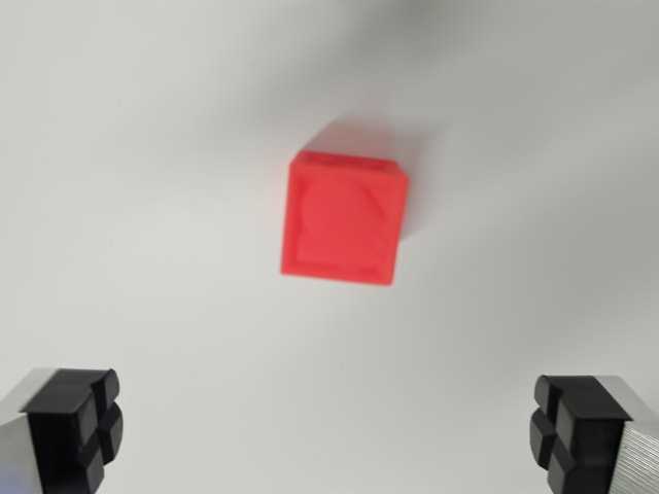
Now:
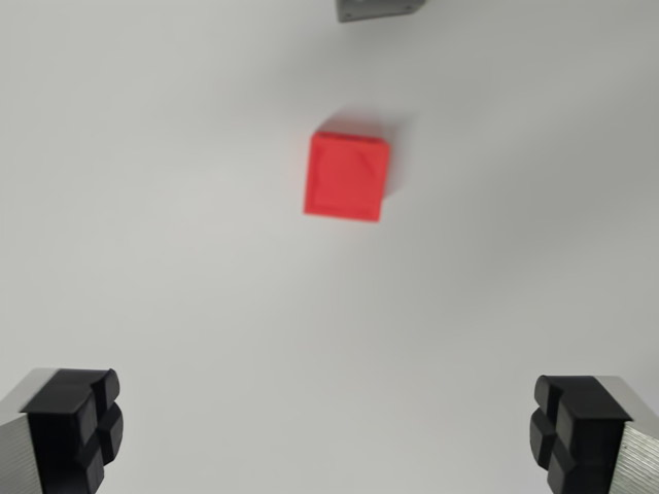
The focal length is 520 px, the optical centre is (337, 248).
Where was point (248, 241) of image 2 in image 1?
[209, 301]
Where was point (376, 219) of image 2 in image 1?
[387, 282]
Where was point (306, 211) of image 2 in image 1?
[286, 271]
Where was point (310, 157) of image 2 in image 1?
[289, 194]
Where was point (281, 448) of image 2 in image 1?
out of view
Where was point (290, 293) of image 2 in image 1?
[269, 370]
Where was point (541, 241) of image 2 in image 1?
[613, 300]
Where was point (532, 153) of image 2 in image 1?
[606, 181]
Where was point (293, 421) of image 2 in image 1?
out of view
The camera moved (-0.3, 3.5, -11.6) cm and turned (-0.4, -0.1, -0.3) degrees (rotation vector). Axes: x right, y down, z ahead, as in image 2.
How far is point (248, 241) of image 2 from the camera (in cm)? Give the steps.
Match in image 1: (209, 301)
Lens distortion: small
Without the rotation = (209, 301) rotated by (0.4, 0.1, 0.3) degrees = (210, 297)
Shift in y = 297 - 241 = 56 px
Pixels from centre = 297 - 248 = 49 px
Depth = (focal length * move down - pixels from centre * move ahead) / shift = (520 * 3.5 - 49 * (-11.6)) / 56 = (1820 - (-568.4)) / 56 = 2388.4 / 56 = 42.6 cm
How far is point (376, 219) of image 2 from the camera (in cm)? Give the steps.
Match in image 1: (387, 282)
Lens distortion: small
Without the rotation = (387, 282) rotated by (0.4, 0.1, 0.3) degrees = (388, 279)
Shift in y = 279 - 219 = 60 px
Pixels from centre = 279 - 248 = 31 px
Depth = (focal length * move down - pixels from centre * move ahead) / shift = (520 * 3.5 - 31 * (-11.6)) / 60 = (1820 - (-359.6)) / 60 = 2179.6 / 60 = 36.3 cm
